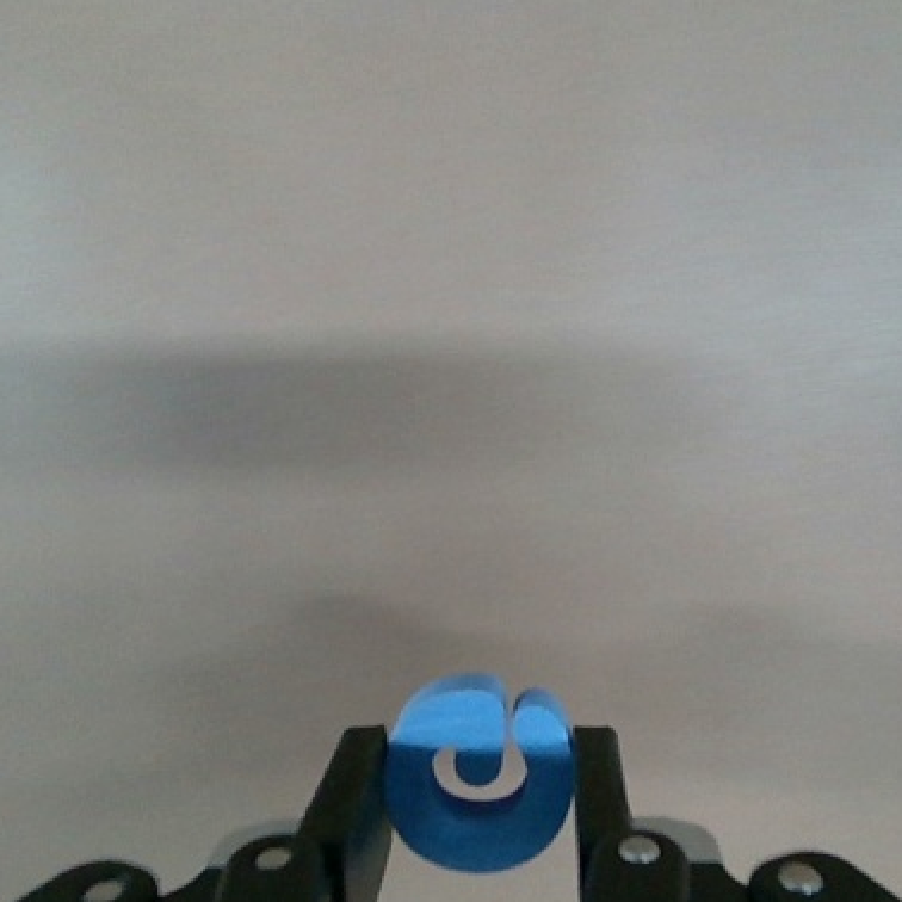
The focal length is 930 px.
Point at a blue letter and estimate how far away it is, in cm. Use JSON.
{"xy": [478, 774], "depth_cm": 14.8}
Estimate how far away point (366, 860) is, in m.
0.139
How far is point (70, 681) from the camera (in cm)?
23.5
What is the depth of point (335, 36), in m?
0.218
